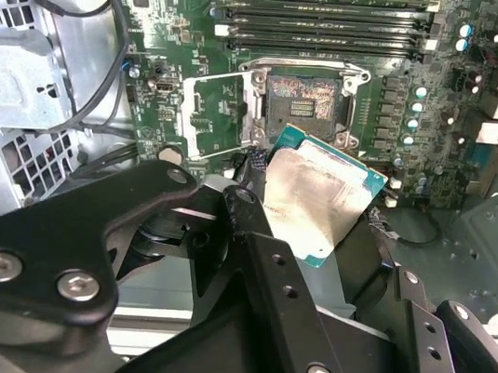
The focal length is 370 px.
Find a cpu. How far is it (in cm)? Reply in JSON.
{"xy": [318, 206], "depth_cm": 14.5}
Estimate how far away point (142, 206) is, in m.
0.086
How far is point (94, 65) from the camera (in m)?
0.300
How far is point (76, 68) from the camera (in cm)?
30.1
